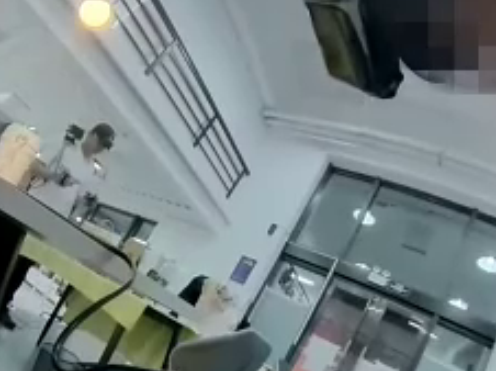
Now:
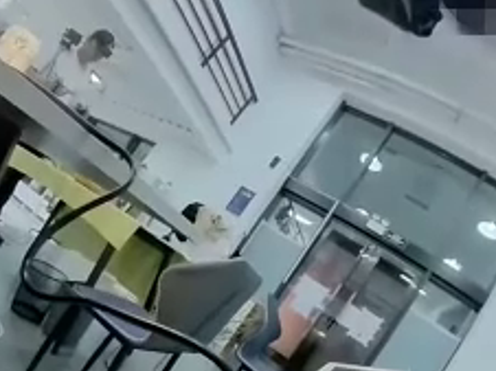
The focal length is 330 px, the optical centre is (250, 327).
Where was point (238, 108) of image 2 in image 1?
[231, 182]
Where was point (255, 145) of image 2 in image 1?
[252, 215]
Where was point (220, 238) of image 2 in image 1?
[227, 307]
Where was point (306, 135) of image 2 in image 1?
[298, 199]
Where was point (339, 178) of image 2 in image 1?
[335, 237]
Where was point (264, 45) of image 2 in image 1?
[250, 119]
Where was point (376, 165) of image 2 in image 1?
[369, 219]
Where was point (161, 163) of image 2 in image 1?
[163, 242]
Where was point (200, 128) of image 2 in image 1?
[198, 204]
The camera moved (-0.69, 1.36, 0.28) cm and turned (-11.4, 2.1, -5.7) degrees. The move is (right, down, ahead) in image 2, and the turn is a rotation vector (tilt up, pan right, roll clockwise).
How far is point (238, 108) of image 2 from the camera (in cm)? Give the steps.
In image 1: (231, 182)
Lens distortion: too large to triangulate
Estimated depth ≈ 480.6 cm
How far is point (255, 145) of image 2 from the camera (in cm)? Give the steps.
In image 1: (252, 215)
Lens distortion: too large to triangulate
Estimated depth ≈ 481.1 cm
